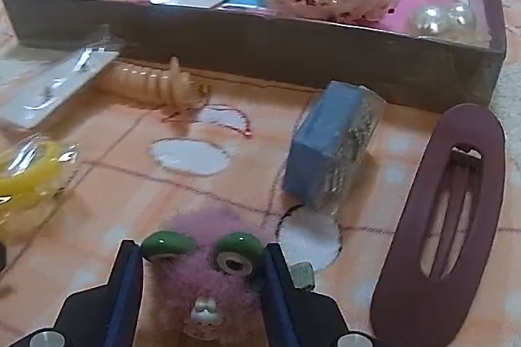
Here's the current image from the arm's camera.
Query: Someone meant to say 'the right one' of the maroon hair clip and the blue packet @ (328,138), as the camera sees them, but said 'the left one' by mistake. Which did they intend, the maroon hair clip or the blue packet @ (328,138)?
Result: the maroon hair clip
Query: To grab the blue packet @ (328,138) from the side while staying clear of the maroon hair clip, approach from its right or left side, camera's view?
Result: left
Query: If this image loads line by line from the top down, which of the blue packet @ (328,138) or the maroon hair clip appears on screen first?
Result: the blue packet
